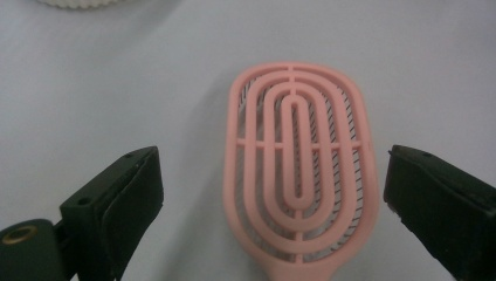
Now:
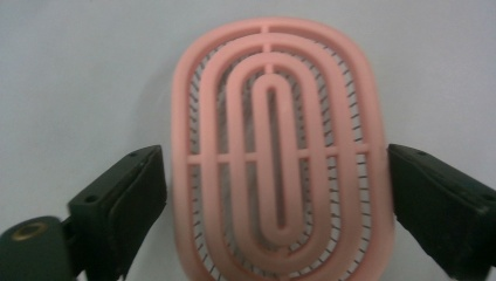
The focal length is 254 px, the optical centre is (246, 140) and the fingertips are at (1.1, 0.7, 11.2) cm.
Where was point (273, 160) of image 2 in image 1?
[294, 148]
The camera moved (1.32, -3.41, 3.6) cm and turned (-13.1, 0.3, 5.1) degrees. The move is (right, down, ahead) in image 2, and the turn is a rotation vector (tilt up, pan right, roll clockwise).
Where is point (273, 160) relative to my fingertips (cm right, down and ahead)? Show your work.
Match in image 1: (294, 148)
Lens distortion: small
With the camera's turn undone = (294, 148) rotated by (13.1, -0.3, -5.1) degrees = (292, 85)
Disparity in y = 85 - 160 = -75 px
Pixels from centre = 85 - 140 = -55 px
Depth = (focal length · move down - pixels from centre · move ahead) / disparity = (254 · (-3.41) - (-55) · 3.6) / (-75) = (-866.14 - (-198)) / (-75) = -668.14 / (-75) = 8.9 cm
Right of the camera = (x - centre x) · depth / focal length = (273 - 246) · 8.9 / 254 = 0.9 cm
Down from the camera = (y - centre y) · depth / focal length = (160 - 140) · 8.9 / 254 = 0.7 cm
Offset = (right, down, depth) - fingertips = (0.9, 0.7, 8.9) - (1.1, 0.7, 11.2) = (-0.2, 0.0, -2.3) cm
If I closed now, would that point be between the fingertips? yes
